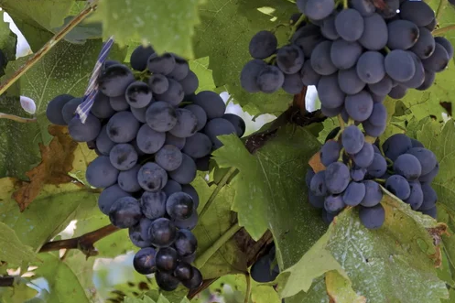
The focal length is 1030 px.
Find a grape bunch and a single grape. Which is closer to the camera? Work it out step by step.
Grape bunch: at (150, 156), depth ≈ 74.2 cm
Single grape: at (374, 33), depth ≈ 67.3 cm
Comparison: 67.3 < 74.2
Closer to the camera: single grape
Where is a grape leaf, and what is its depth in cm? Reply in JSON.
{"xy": [276, 189], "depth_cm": 75.9}
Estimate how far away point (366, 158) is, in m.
0.704
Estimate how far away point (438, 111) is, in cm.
95.6
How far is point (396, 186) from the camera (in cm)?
72.3
